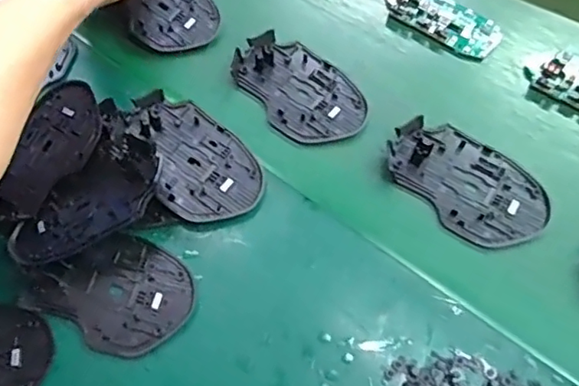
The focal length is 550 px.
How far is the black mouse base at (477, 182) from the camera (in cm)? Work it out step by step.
Opposite edges: (394, 135), (541, 233)
Actual size ≈ 12.8 cm
Size in pixels = √((541 - 394)² + (233 - 135)²) = 177 px
Distance = focal length · actual size / size in pixels = 550 · 12.8 / 177 = 39.8 cm
